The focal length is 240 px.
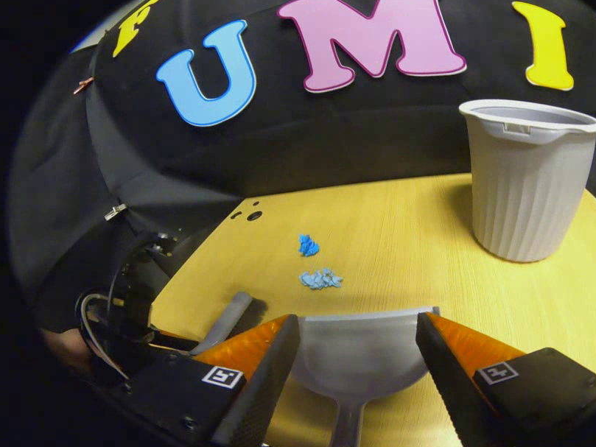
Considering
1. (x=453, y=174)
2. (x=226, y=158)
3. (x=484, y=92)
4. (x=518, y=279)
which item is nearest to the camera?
(x=518, y=279)

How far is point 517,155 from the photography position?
6.63 inches

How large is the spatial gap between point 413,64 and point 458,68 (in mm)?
113

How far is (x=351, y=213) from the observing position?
59.2 cm

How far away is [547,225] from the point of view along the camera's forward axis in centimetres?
18.4

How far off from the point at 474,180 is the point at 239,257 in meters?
0.553

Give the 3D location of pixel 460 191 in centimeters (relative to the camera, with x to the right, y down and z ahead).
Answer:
(41.1, -9.4, 49.4)

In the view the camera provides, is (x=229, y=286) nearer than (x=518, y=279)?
No

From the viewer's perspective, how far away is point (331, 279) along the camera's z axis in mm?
396

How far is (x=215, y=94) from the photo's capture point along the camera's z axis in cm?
58.8

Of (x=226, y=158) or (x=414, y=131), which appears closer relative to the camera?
(x=414, y=131)

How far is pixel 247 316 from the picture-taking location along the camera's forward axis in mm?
406

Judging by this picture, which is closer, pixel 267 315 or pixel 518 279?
pixel 518 279

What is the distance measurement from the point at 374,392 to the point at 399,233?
350 millimetres

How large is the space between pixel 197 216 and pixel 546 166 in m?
1.070

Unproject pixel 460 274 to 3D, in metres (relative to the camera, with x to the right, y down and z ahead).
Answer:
(0.251, 0.096, 0.300)

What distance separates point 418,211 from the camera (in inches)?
19.37

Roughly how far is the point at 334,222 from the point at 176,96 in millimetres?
705

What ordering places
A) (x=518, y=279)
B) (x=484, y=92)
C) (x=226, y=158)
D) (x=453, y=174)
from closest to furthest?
1. (x=518, y=279)
2. (x=484, y=92)
3. (x=453, y=174)
4. (x=226, y=158)

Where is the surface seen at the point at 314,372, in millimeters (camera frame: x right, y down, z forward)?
(8, 225, 258)

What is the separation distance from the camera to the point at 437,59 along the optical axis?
34.3 centimetres

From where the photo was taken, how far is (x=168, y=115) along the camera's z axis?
681 mm

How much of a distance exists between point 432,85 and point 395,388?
66.7 centimetres
